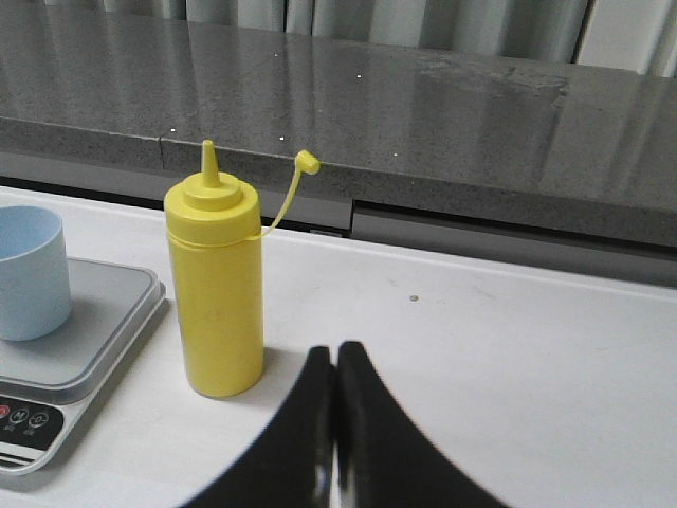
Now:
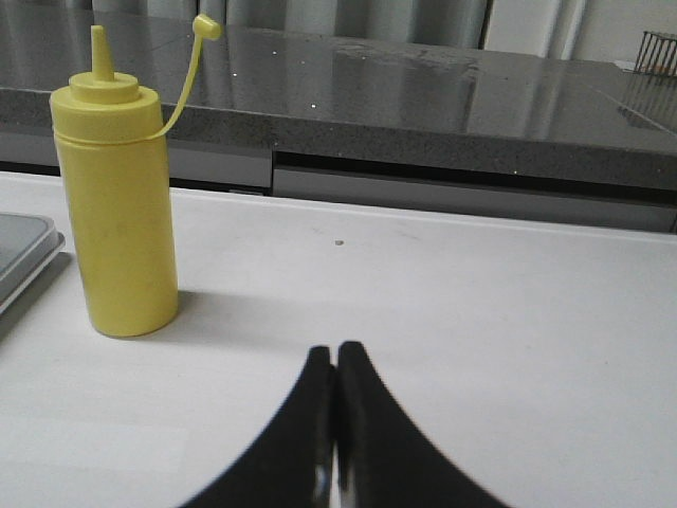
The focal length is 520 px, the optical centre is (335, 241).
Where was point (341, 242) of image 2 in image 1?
[415, 298]
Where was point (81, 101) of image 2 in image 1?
[191, 207]
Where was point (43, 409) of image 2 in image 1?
[149, 469]
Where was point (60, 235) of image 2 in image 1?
[162, 286]
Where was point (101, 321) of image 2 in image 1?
[196, 382]
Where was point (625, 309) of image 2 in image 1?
out of view
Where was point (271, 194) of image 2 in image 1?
[349, 235]
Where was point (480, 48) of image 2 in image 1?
[574, 59]
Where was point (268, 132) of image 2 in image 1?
[350, 183]
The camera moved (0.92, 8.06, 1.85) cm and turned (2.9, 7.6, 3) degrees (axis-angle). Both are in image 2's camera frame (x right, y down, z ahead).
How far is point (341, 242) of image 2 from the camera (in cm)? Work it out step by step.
Match in image 1: (415, 298)
Lens distortion: small
Corrected for the turn = (415, 298) rotated by (-2.9, -7.6, -3) degrees = (349, 322)
Parallax in y = 322 - 242 = 80 px
Pixels from centre = 322 - 241 = 81 px
Depth = (focal length * move down - pixels from centre * move ahead) / parallax = (520 * 8.06 - 81 * 1.85) / 80 = (4191.2 - 149.85) / 80 = 4041.35 / 80 = 50.5 cm
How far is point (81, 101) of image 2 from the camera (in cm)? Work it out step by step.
Match in image 1: (191, 207)
Lens distortion: small
Corrected for the turn = (191, 207) rotated by (-2.9, -7.6, -3) degrees = (113, 242)
Parallax in y = 242 - 101 = 141 px
Pixels from centre = 242 - 241 = 1 px
Depth = (focal length * move down - pixels from centre * move ahead) / parallax = (520 * 8.06 - 1 * 1.85) / 141 = (4191.2 - 1.85) / 141 = 4189.35 / 141 = 29.7 cm
